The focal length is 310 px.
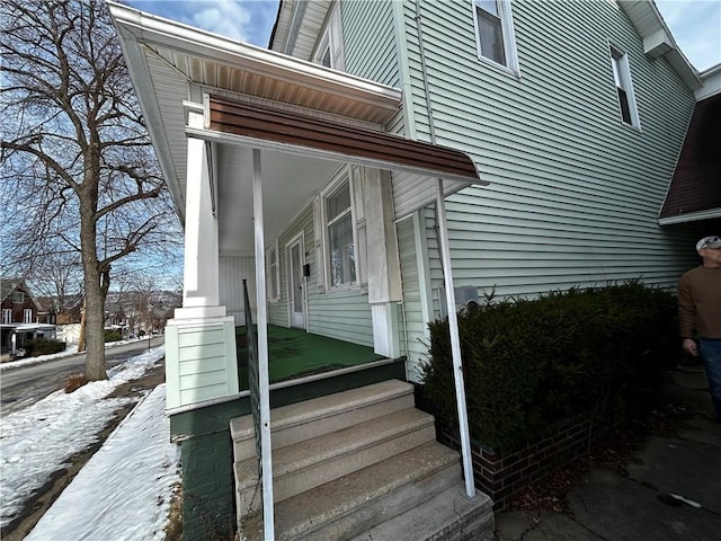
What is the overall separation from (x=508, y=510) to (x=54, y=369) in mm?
21165

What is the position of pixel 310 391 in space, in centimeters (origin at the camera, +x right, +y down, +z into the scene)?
(-47, 114, 296)

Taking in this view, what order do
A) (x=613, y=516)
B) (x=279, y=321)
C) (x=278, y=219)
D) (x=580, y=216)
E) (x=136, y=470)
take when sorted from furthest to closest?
(x=279, y=321)
(x=278, y=219)
(x=580, y=216)
(x=136, y=470)
(x=613, y=516)

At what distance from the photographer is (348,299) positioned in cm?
480

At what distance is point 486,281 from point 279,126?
3.09 metres

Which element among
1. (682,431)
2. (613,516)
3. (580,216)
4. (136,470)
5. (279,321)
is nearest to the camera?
(613,516)

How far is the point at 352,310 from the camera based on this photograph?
474 centimetres

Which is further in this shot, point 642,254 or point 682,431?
point 642,254

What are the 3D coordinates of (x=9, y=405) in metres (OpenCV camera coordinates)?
(-10.32, 3.96, 9.23)

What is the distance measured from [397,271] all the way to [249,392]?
1926 mm

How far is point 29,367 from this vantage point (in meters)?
17.3

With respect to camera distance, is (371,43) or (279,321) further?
(279,321)

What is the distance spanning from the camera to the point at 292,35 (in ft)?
21.5

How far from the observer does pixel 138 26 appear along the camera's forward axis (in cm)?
256

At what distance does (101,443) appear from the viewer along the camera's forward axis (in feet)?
19.2

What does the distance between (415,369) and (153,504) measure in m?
3.14

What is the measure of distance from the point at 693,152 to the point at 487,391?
354 inches

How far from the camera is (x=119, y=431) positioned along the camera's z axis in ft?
20.2

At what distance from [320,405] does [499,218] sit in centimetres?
328

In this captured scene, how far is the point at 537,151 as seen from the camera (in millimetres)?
4875

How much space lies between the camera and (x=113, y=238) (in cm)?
1255

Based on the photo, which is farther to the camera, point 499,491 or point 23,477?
point 23,477

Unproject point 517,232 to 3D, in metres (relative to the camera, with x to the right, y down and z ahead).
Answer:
(2.20, -0.53, 4.39)
